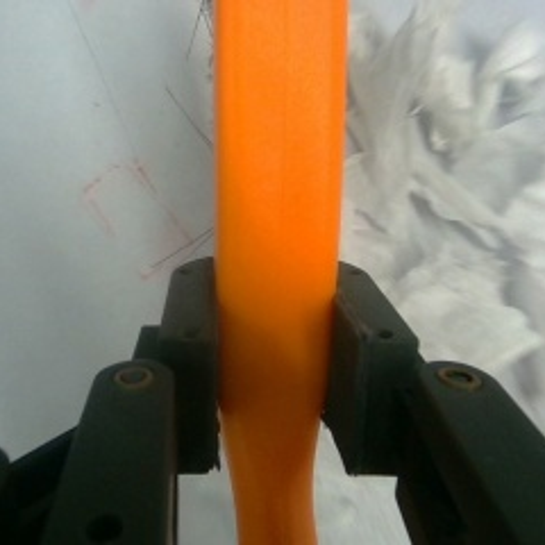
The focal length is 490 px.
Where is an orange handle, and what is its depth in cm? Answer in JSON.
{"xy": [280, 37], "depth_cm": 7.8}
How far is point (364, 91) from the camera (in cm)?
18.7
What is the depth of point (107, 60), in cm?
19.6
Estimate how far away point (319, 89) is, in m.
0.08
